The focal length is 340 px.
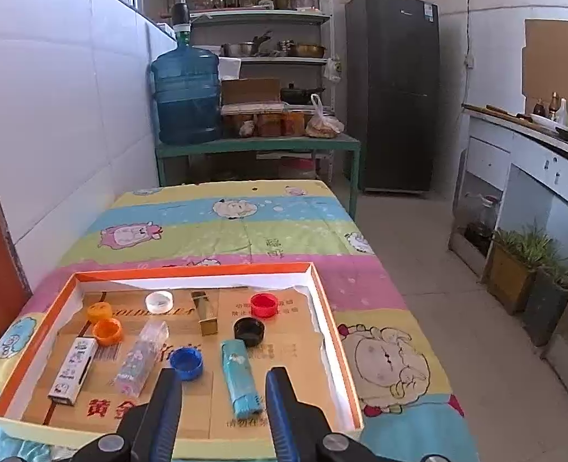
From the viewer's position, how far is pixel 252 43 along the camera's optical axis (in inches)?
83.94

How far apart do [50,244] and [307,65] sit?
7.748 feet

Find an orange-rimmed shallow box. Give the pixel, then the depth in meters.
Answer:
(333, 329), 0.301 meters

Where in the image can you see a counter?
(563, 168)

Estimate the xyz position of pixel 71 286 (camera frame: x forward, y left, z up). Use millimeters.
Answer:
(356, 259, -61)

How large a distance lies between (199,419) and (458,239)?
5.590 feet

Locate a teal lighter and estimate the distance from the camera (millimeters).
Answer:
(239,374), 266 millimeters

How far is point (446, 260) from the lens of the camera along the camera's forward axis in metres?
1.590

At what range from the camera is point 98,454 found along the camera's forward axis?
0.058 metres

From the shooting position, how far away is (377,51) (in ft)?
6.540

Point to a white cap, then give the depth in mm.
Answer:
(159,300), 370 mm

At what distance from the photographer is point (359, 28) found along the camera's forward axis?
200.9 cm

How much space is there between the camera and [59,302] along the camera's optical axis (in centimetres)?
32.2

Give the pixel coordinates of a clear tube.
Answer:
(139,357)

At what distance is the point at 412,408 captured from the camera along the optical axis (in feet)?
0.832

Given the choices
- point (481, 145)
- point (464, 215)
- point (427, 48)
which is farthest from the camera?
point (427, 48)

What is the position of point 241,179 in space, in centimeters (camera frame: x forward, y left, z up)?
(205.8, 25.1, 31.4)

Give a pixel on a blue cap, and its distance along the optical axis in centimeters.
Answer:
(187,361), 28.0 centimeters

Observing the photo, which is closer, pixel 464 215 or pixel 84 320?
pixel 84 320

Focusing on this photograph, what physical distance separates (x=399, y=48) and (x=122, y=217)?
214.5 centimetres

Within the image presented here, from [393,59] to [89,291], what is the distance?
2293mm

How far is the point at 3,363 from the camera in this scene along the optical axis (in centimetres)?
25.5

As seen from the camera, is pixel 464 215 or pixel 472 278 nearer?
pixel 472 278
